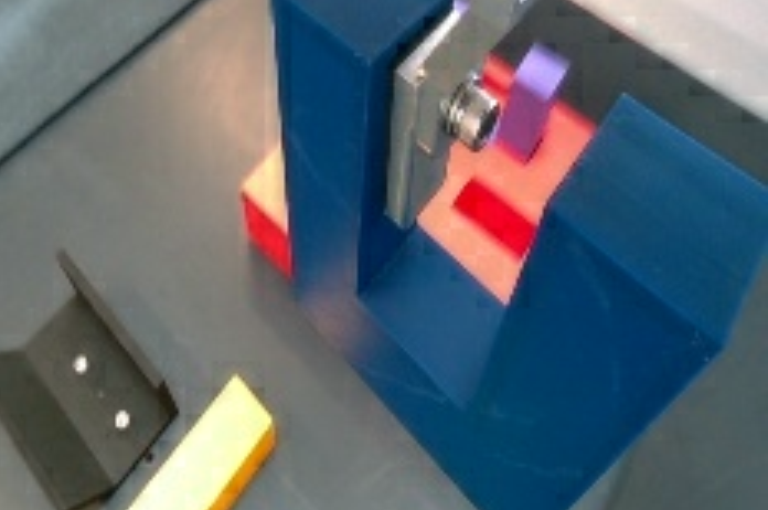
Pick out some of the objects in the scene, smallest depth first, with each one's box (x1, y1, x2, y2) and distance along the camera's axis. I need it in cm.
- purple block: [497, 43, 569, 162]; 38.6 cm
- red block with slots: [242, 56, 593, 305]; 42.1 cm

